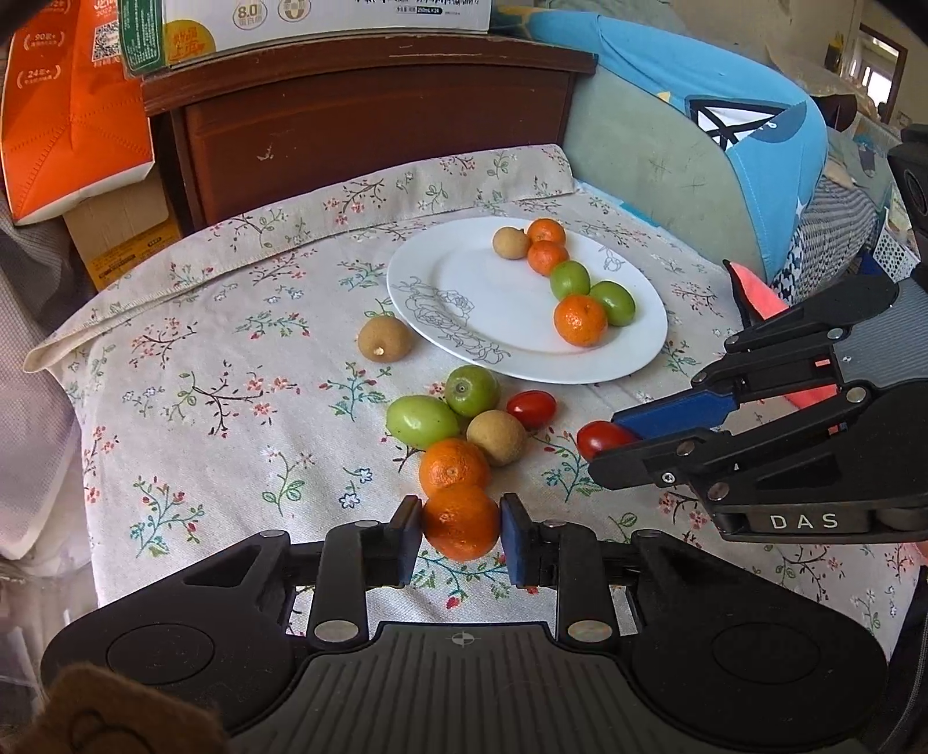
Q1. If something moved straight from the lens to each object at the same pace, which trip, to the green fruit at pixel [471, 388] or the orange at pixel [459, 517], would be slower? Return JSON.
A1. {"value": "the green fruit"}

Q2. A shout from the camera bounces off each object. Which of the green fruit at pixel [471, 388] or the orange at pixel [459, 517] sends its echo back quicker? Return JSON.
A2. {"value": "the orange"}

